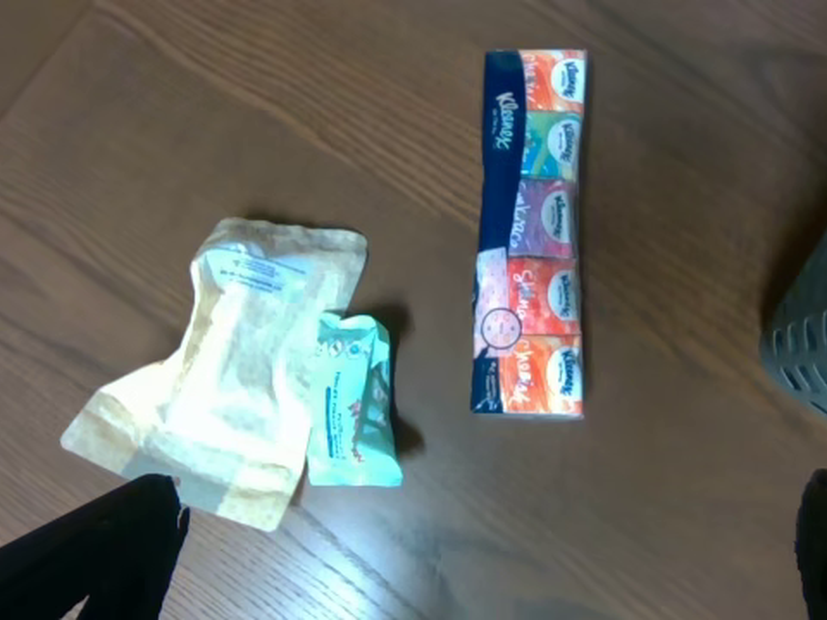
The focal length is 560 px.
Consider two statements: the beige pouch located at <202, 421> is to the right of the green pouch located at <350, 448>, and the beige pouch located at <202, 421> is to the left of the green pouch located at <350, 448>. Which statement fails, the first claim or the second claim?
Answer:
The first claim.
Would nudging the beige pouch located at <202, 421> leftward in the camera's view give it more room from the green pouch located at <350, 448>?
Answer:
Yes.
